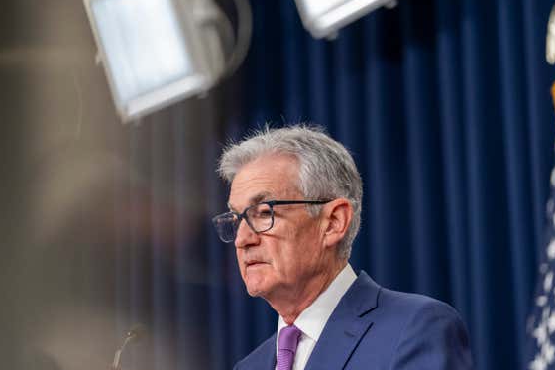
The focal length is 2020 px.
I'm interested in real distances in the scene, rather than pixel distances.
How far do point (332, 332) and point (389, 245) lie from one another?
13.5ft

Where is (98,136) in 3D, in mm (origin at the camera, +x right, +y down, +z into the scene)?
(-934, -254, 10534)

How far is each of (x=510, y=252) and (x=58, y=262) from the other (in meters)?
3.61

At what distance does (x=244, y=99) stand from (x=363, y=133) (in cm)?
105

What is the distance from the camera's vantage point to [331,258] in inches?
178

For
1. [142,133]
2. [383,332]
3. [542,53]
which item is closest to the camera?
[383,332]

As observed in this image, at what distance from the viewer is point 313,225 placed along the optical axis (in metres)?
4.48

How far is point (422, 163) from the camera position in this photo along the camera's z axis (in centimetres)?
812

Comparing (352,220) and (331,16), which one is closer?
(352,220)

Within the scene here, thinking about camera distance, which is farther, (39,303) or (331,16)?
(39,303)

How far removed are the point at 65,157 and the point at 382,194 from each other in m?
2.89

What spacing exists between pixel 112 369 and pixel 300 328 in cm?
53

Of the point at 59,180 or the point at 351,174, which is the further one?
the point at 59,180

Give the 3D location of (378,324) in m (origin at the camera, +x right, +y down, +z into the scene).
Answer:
(0.20, 0.28, 4.09)

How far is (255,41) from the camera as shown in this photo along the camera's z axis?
31.6ft

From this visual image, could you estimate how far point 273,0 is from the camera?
9618mm

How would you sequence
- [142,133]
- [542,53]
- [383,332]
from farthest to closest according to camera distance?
[142,133], [542,53], [383,332]

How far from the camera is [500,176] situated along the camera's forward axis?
25.4 feet

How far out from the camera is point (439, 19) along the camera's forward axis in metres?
8.18

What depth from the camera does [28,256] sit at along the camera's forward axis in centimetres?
1063

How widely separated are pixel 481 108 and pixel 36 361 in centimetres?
380

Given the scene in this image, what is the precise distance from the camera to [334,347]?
162 inches

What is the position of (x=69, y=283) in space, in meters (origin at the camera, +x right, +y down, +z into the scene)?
(-1.08, 0.51, 10.49)
